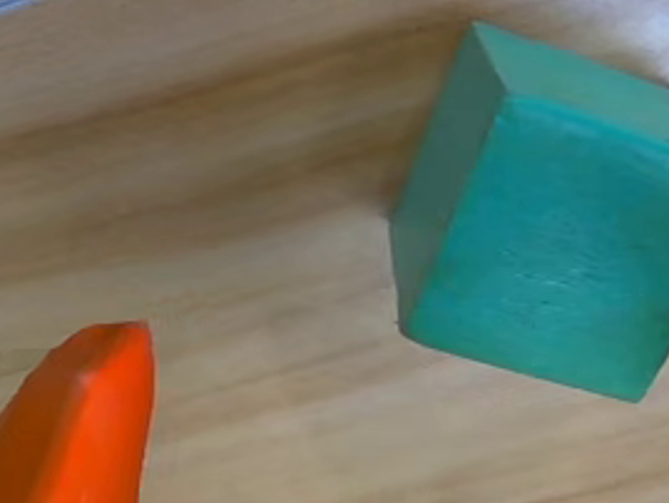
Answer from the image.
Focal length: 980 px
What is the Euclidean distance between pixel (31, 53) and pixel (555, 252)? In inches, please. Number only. 3.7
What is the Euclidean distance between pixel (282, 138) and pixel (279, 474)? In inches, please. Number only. 3.0
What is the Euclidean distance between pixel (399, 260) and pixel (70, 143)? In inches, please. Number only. 2.4
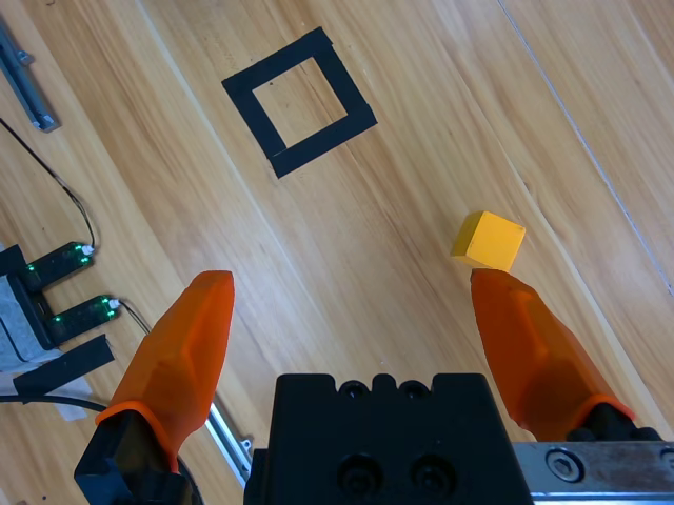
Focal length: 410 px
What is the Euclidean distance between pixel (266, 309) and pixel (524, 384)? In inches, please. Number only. 11.0
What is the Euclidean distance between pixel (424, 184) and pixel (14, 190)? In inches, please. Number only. 14.4
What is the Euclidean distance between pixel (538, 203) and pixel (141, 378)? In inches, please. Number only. 14.4
